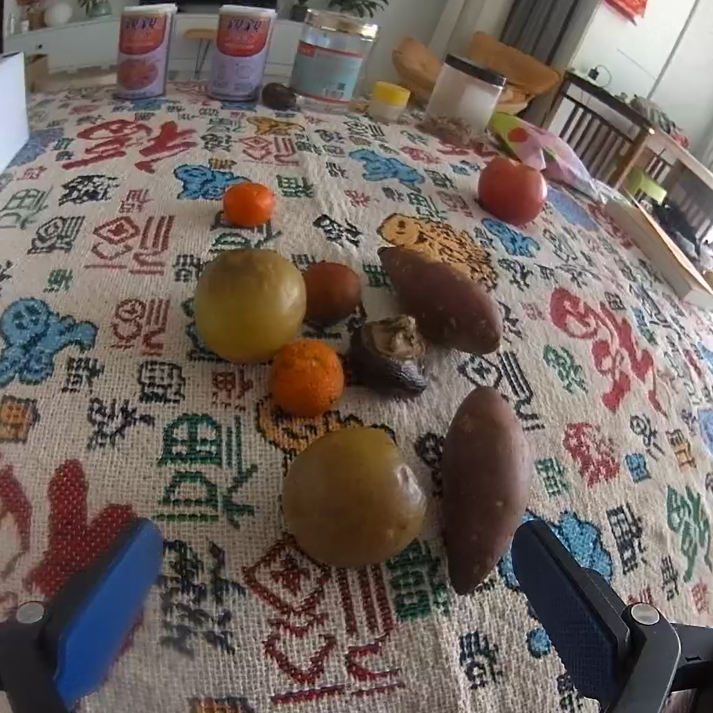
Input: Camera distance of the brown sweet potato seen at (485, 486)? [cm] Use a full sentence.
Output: The camera is separated from the brown sweet potato seen at (485, 486) by 15.2 centimeters.
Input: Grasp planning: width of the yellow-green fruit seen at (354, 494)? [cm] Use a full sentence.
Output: In reality, the yellow-green fruit seen at (354, 494) is 4.4 centimeters wide.
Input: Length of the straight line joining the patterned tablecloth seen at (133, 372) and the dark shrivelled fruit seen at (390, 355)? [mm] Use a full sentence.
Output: The patterned tablecloth seen at (133, 372) and the dark shrivelled fruit seen at (390, 355) are 115 millimeters apart.
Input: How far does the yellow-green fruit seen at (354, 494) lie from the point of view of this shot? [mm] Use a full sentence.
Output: The yellow-green fruit seen at (354, 494) sits 128 millimeters from the camera.
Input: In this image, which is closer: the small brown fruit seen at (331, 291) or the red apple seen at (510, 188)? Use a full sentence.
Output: Depth-wise, of the small brown fruit seen at (331, 291) and the red apple seen at (510, 188), the nearer is the small brown fruit.
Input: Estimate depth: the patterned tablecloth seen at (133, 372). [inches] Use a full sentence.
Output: In camera coordinates, the patterned tablecloth seen at (133, 372) has a depth of 6.9 inches.
